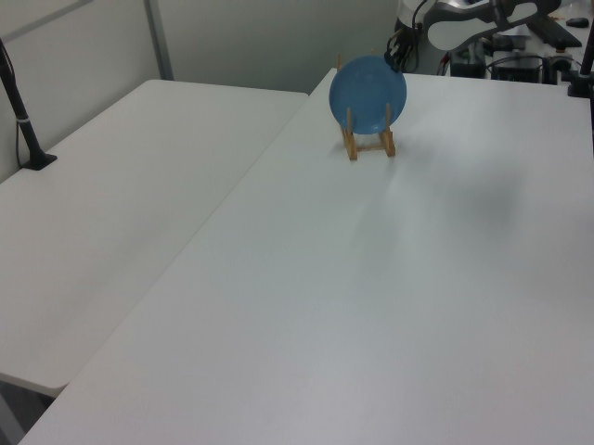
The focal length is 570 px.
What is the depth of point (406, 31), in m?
1.251
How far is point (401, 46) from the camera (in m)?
1.295
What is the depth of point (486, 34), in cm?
105.7
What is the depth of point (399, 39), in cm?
128.3
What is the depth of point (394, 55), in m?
1.316
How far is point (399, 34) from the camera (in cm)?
127.4
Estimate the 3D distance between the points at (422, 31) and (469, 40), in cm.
18.8
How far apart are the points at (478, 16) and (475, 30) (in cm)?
2.9
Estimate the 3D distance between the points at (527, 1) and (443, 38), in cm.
16.5
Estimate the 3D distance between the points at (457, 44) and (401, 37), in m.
0.209
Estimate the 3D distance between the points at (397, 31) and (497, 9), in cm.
30.2
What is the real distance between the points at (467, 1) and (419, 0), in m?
0.117
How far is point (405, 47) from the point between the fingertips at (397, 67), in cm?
10.4
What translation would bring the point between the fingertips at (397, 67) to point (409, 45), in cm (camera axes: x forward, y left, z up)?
-10.6, -0.9, 2.0
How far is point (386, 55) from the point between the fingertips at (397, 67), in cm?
11.2
